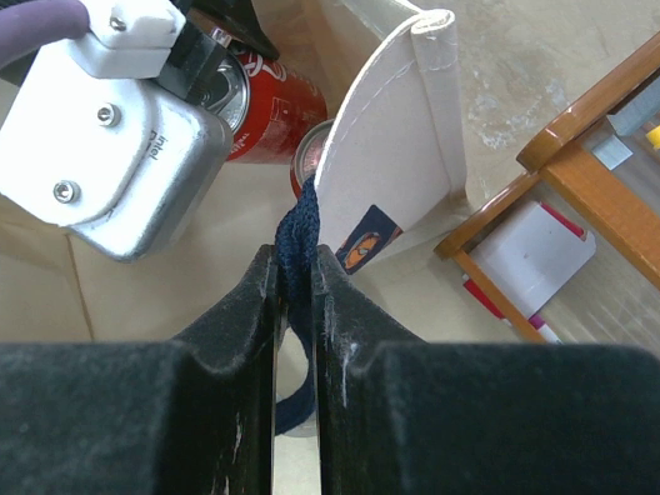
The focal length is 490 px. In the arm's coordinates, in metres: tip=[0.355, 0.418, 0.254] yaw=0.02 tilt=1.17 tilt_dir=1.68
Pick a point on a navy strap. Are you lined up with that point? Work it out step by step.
Navy strap: pixel (295, 239)
Spot straight below the gripper: (295, 253)
Offset right in the picture ~ 0.003 m
Offset up in the picture ~ 0.001 m
Picture right, in the arm's axes = (cos(yaw), sin(yaw)) = (cos(0.02), sin(0.02)) = (1.000, 0.020)
Picture up, in the arm's axes = (-sin(yaw), cos(yaw)) = (-0.020, 1.000)
Move = offset right * picture right + offset up * picture up = 0.003 * (1.000, 0.020) + 0.001 * (-0.020, 1.000) = (0.003, 0.001) m
Goal = tip + move = (0.355, 0.418) + (0.003, 0.001) = (0.358, 0.419) m
Distance to move = sqrt(0.003**2 + 0.001**2) = 0.003 m
Lined up (within 0.02 m)? 0.003 < 0.02, so yes
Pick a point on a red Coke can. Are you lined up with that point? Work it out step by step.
Red Coke can: pixel (273, 106)
Spot straight below the gripper: (295, 253)
Offset right in the picture ~ -0.030 m
Offset up in the picture ~ 0.092 m
Picture right, in the arm's axes = (cos(yaw), sin(yaw)) = (cos(0.02), sin(0.02)) = (1.000, 0.020)
Picture up, in the arm's axes = (-sin(yaw), cos(yaw)) = (-0.020, 1.000)
Move = offset right * picture right + offset up * picture up = -0.030 * (1.000, 0.020) + 0.092 * (-0.020, 1.000) = (-0.032, 0.091) m
Goal = tip + move = (0.355, 0.418) + (-0.032, 0.091) = (0.323, 0.509) m
Distance to move = sqrt((-0.032)**2 + 0.091**2) = 0.096 m
Lined up (within 0.02 m)? 0.096 >= 0.02, so no
